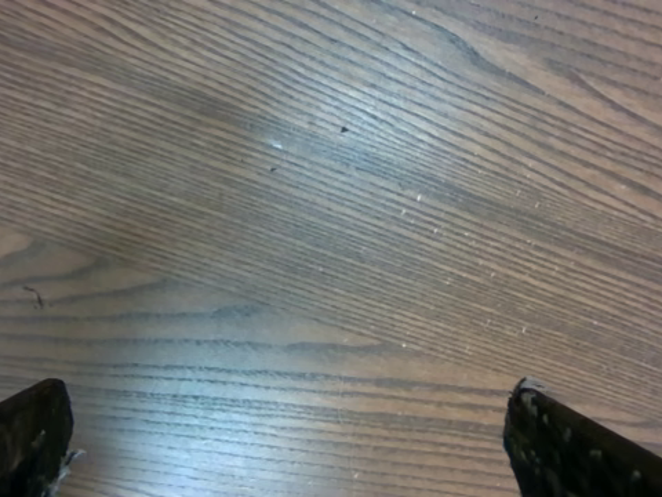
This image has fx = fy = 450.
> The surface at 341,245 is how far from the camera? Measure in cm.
The surface at 341,245 lies at roughly 23.1 cm from the camera.
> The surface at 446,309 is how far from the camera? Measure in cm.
The surface at 446,309 lies at roughly 24.9 cm from the camera.
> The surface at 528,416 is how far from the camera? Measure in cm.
The surface at 528,416 lies at roughly 9.1 cm from the camera.
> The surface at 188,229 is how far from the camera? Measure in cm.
The surface at 188,229 lies at roughly 21.6 cm from the camera.
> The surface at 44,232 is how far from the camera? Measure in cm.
The surface at 44,232 lies at roughly 20.5 cm from the camera.
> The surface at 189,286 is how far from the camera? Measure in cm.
The surface at 189,286 lies at roughly 22.2 cm from the camera.
